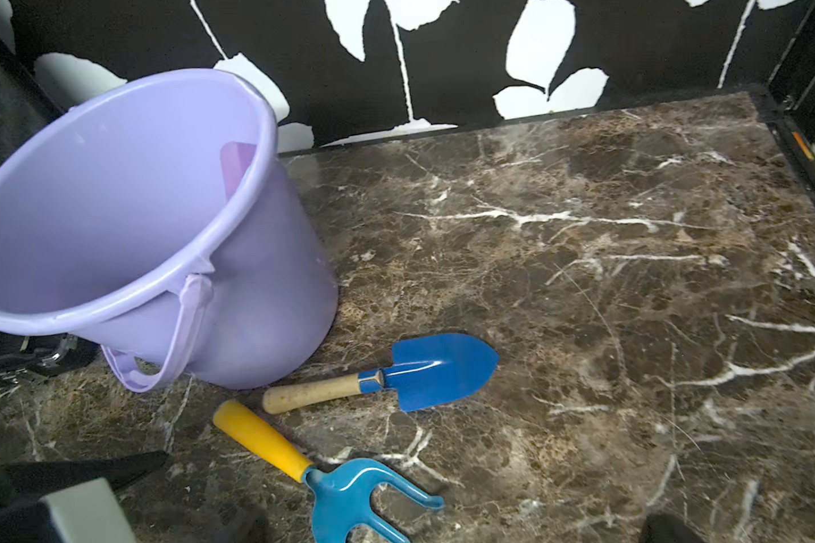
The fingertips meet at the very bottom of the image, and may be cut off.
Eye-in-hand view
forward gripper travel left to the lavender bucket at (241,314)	6.9 inches
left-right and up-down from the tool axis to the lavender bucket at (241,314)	5.9 inches left; 1.3 inches down
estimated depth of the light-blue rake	11.8 inches
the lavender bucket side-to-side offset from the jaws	5.9 inches left
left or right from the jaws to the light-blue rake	Left
